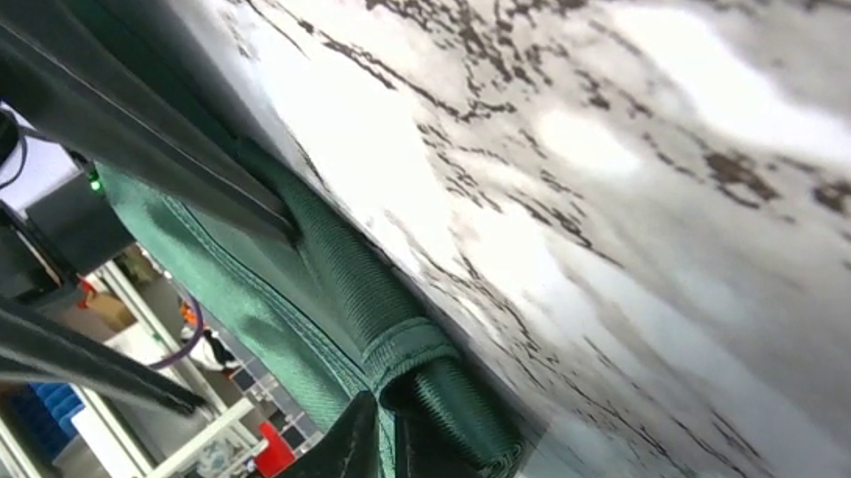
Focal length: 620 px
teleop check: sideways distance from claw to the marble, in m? 0.022 m to the right to line up with the marble.
